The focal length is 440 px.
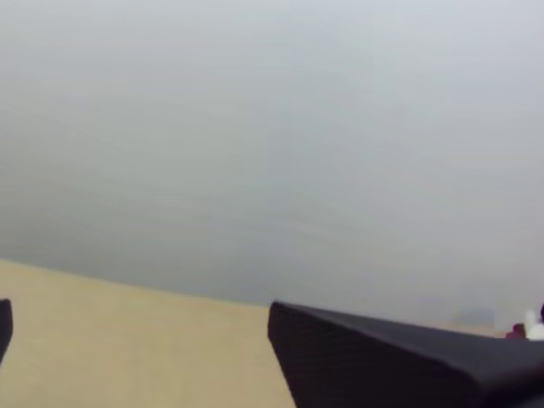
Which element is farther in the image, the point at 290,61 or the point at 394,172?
the point at 394,172

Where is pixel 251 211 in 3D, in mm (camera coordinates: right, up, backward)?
(-34, -12, -720)

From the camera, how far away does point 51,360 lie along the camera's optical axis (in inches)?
10.76

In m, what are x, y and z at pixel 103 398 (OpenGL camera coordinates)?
(-0.106, -0.133, -0.259)

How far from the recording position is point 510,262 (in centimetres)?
100.8

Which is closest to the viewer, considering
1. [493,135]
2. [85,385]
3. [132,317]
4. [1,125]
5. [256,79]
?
[85,385]

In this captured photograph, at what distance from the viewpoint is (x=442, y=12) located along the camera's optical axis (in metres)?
0.77

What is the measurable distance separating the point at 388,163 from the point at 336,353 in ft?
2.45

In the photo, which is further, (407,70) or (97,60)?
(407,70)

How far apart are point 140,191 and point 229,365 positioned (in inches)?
14.45

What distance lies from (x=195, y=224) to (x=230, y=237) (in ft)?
0.21

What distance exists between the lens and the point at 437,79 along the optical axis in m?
0.80

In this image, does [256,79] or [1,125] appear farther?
[256,79]

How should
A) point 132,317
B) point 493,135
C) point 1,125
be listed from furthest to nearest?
point 493,135 > point 1,125 > point 132,317

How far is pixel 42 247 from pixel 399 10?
2.452 ft

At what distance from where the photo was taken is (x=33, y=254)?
60.8cm

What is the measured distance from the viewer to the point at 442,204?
86.9 centimetres

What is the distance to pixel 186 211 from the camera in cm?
68.1

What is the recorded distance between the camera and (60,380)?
258 mm

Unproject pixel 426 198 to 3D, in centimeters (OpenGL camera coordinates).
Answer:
(31.6, 1.0, -84.9)

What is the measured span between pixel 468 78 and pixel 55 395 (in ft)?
2.93

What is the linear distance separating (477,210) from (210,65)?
2.164 ft

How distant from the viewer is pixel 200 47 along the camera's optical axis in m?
0.63
